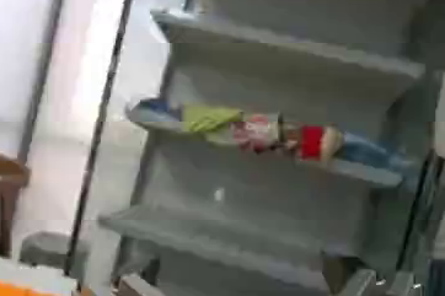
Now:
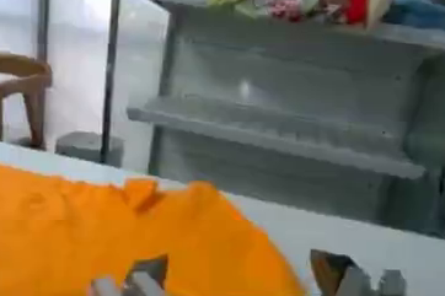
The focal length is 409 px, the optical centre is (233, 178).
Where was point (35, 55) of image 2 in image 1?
[16, 156]
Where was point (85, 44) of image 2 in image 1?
[66, 151]
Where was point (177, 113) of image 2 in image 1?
[146, 224]
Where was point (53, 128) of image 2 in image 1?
[22, 226]
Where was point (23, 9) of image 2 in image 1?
[13, 114]
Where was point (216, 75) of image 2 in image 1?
[187, 190]
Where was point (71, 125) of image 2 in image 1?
[41, 225]
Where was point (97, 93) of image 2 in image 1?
[71, 197]
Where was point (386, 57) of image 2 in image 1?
[341, 185]
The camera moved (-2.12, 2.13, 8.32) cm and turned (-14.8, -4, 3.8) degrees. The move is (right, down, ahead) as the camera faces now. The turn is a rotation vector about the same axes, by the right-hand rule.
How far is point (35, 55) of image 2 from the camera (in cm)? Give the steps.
Same point in image 1: (16, 156)
Lens distortion: small
With the camera's turn undone = (16, 156) rotated by (14.8, 4, -3.8) degrees = (39, 63)
Parallax in y = 63 - 55 = 8 px, too small to triangulate
Estimated depth ~ 193.3 cm
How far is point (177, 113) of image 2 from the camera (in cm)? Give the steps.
Same point in image 1: (146, 224)
Lens distortion: small
With the camera's turn undone = (146, 224) rotated by (14.8, 4, -3.8) degrees = (175, 123)
Parallax in y = 123 - 113 = 10 px
Pixels from centre = 123 - 178 = -55 px
Depth = (focal length * move down - pixels from centre * move ahead) / parallax = (409 * 2.13 - (-55) * 8.32) / 10 = (871.17 - (-457.6)) / 10 = 1328.77 / 10 = 132.9 cm
